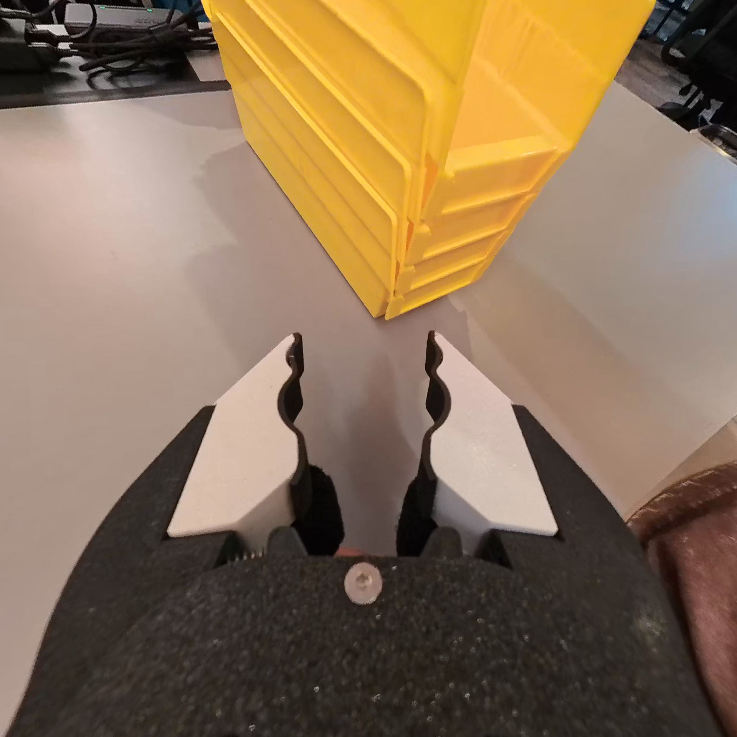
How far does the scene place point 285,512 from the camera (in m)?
0.069

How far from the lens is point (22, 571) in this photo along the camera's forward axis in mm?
157

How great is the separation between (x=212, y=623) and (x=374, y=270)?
0.194 metres

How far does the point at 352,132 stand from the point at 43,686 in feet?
0.682

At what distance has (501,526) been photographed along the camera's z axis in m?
0.062

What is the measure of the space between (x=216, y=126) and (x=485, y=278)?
33.5cm

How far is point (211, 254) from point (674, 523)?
435 millimetres

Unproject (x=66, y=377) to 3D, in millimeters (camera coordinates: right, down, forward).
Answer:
(-197, 6, 202)

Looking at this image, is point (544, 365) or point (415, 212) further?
point (544, 365)

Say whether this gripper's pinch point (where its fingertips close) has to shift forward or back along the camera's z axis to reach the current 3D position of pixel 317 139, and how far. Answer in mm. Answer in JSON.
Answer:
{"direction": "forward", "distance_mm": 37}

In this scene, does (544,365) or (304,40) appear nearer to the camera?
(304,40)

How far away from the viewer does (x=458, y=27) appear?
101 mm

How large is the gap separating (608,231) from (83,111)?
1.912ft

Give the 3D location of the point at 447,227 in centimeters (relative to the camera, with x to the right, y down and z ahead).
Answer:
(4.4, -8.0, 17.4)

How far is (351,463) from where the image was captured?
204 mm

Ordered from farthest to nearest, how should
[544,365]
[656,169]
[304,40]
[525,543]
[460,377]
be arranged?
[656,169] > [544,365] > [304,40] > [460,377] > [525,543]

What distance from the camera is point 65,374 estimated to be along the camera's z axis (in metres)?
0.203

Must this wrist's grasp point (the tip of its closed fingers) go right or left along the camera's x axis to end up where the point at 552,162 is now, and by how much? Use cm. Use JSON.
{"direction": "right", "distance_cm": 10.3}

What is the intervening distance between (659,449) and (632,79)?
3382mm

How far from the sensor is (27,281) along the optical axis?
228 millimetres

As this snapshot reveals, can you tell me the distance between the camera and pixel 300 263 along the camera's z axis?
0.893 feet

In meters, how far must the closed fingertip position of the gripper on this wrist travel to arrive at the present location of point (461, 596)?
0.117

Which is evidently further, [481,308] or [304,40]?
[481,308]

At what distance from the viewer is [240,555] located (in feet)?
0.205

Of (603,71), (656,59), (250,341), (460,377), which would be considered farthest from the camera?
(656,59)

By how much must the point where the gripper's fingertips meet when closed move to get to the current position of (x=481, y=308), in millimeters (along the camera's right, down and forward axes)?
(102, -40, 127)

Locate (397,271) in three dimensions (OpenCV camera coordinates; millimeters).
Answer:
(18, -59, 188)
